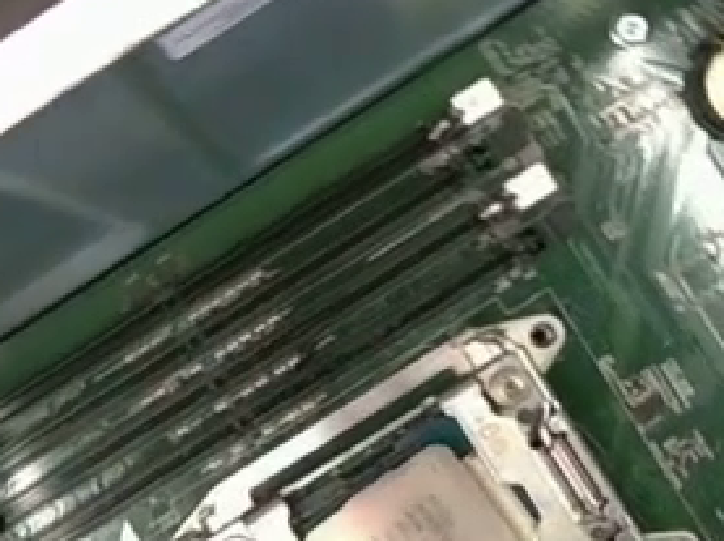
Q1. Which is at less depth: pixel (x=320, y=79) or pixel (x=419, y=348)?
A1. Pixel (x=320, y=79)

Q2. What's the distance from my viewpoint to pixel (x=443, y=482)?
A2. 0.221m

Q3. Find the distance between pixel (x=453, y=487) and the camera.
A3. 0.221m

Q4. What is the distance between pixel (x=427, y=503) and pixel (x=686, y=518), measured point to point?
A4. 0.058m

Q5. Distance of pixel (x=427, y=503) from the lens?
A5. 0.221m

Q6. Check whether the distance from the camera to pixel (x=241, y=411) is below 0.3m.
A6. Yes

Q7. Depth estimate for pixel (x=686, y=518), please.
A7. 0.230m

